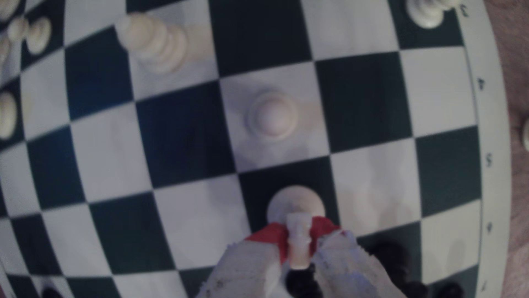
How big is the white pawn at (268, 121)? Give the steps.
Real span ≈ 1.8 cm
Edge pixels: (256, 135), (290, 99)
Span in the image = sqrt((290 - 256)^2 + (135 - 99)^2) = 50 px
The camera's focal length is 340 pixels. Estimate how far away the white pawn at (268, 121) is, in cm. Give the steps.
Depth = focal length * real span / span in the image = 340 * 1.8 / 50 = 12.2 cm
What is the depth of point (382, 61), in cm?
12.9
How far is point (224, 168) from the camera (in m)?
0.132
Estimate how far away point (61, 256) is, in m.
0.136
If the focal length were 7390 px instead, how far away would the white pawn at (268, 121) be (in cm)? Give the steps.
Depth = focal length * real span / span in the image = 7390 * 1.8 / 50 = 266.0 cm
